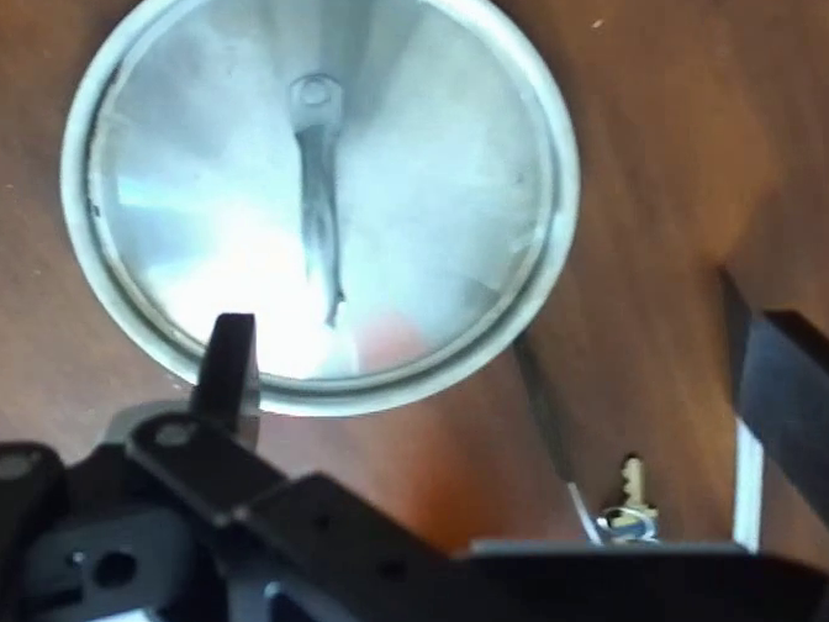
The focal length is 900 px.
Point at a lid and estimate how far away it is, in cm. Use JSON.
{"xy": [321, 154], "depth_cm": 30.7}
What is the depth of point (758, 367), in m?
0.156
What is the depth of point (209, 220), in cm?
34.8
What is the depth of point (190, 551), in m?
0.115
